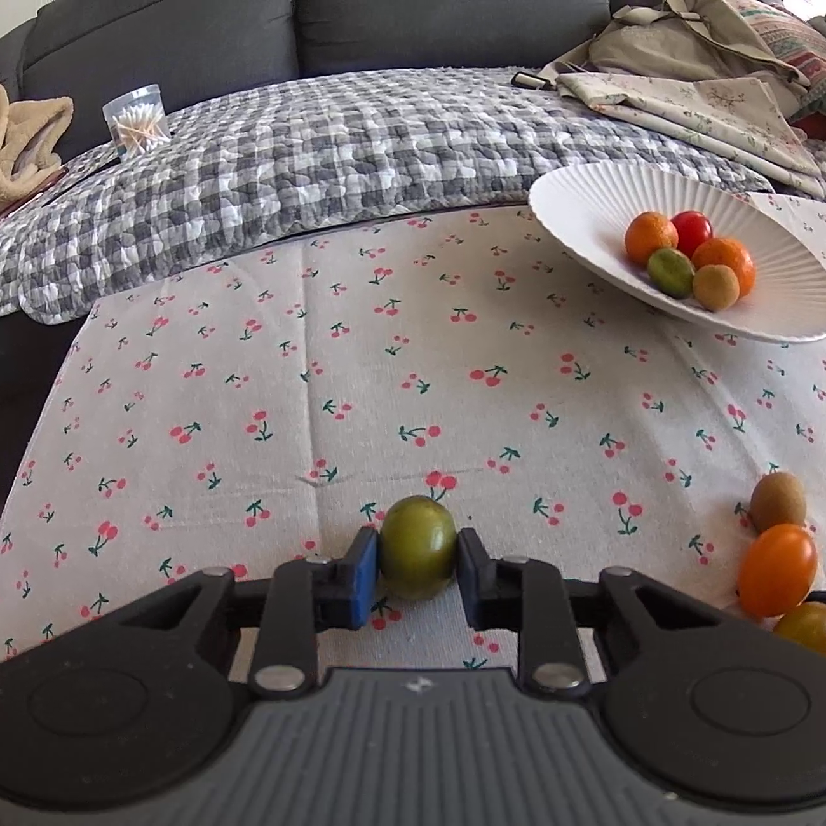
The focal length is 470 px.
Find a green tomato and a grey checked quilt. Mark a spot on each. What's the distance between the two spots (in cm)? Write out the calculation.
Green tomato: pixel (419, 547), depth ≈ 14.0 cm
Grey checked quilt: pixel (298, 159), depth ≈ 32.2 cm
Offset in the image plane ≈ 26.4 cm
Depth offset = 32.2 - 14.0 = 18.2 cm
Total distance = √(offset in the image plane² + depth offset²) = √(26.4² + 18.2²) = 32.1 cm
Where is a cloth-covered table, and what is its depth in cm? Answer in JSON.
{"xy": [361, 356], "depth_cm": 24.3}
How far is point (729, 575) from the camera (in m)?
0.150
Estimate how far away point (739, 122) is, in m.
0.397
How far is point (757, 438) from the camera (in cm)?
19.0
